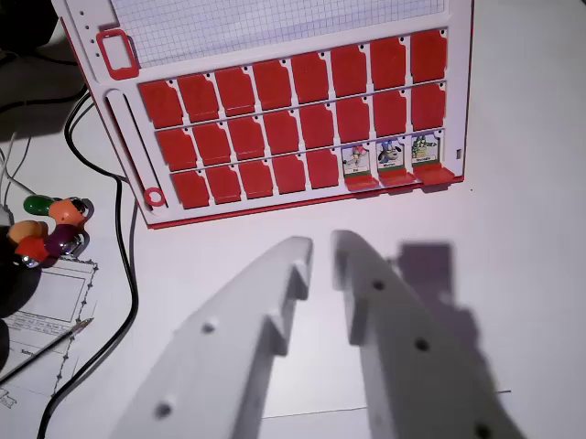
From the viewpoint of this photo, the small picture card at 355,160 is 29 centimeters away.
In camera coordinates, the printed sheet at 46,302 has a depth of 31 centimeters.
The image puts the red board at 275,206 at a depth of 31 centimeters.
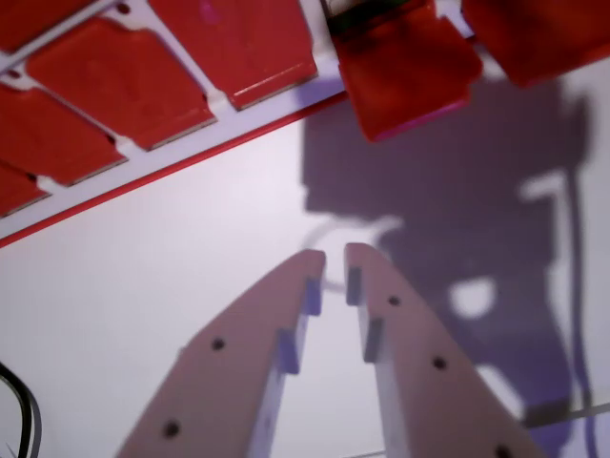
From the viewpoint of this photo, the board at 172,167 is 12 centimeters away.
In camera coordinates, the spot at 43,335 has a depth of 16 centimeters.
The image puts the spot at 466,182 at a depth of 12 centimeters.
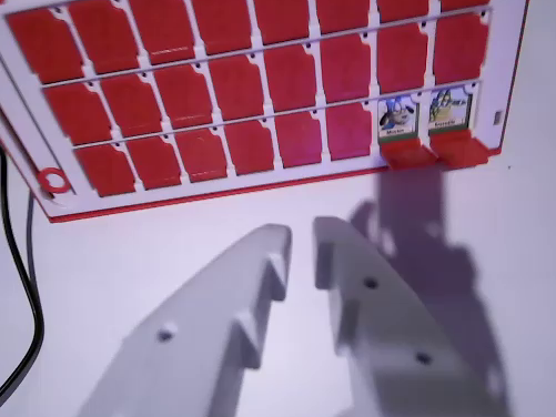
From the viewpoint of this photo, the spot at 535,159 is 26 centimeters away.
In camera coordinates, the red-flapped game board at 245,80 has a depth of 21 centimeters.
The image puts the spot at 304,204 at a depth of 26 centimeters.
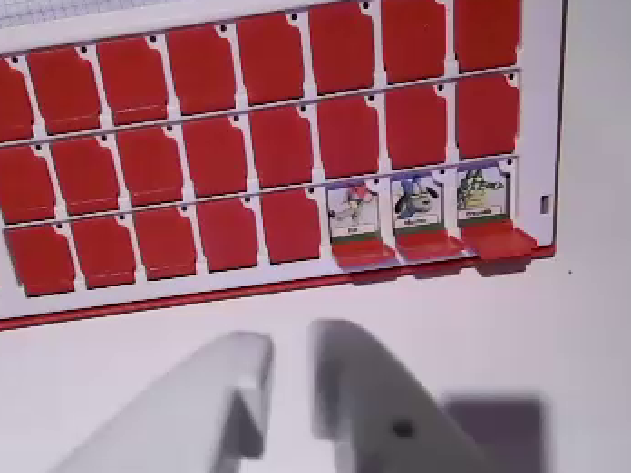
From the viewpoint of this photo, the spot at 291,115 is 29 centimeters away.
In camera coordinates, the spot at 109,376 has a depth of 30 centimeters.
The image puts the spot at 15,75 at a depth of 27 centimeters.
